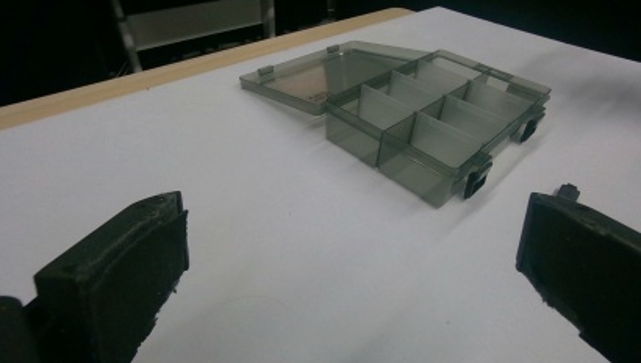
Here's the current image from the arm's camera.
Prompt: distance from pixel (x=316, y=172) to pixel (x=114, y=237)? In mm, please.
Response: 233

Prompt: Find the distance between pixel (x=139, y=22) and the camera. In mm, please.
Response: 1504

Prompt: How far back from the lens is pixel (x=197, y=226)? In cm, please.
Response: 24.4

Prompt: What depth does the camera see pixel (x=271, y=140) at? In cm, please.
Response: 32.5

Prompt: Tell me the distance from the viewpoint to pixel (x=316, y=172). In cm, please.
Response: 29.3

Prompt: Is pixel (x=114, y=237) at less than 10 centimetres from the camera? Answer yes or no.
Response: Yes

